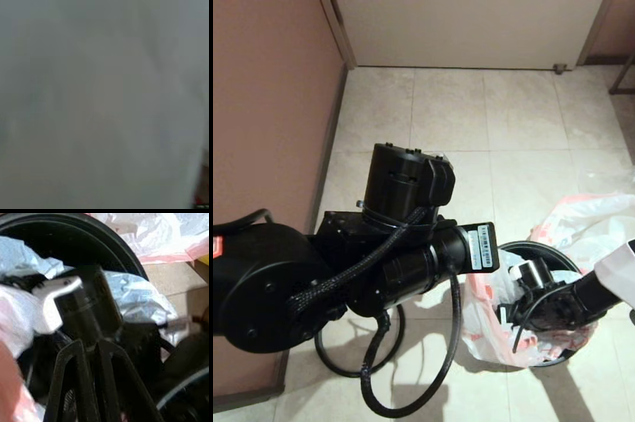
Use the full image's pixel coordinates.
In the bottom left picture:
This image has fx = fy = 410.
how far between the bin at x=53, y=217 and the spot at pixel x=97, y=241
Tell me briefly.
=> 5.6 centimeters or so.
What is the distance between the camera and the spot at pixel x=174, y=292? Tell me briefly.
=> About 79.2 centimeters from the camera.
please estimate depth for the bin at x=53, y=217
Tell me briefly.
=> I'd estimate 38.3 centimeters.
